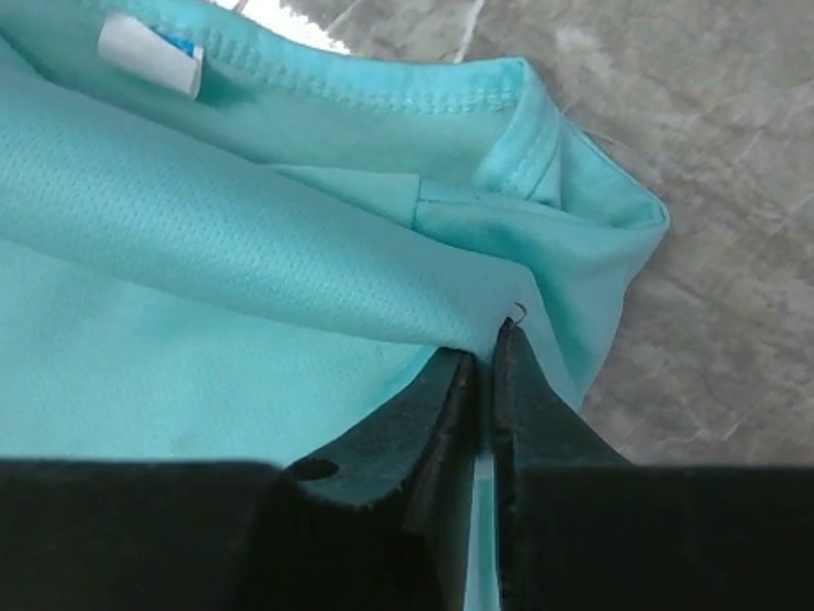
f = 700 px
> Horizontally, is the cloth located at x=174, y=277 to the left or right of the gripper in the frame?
left
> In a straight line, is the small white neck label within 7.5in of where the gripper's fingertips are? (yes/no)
yes
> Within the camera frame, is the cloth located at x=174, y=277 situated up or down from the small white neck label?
down
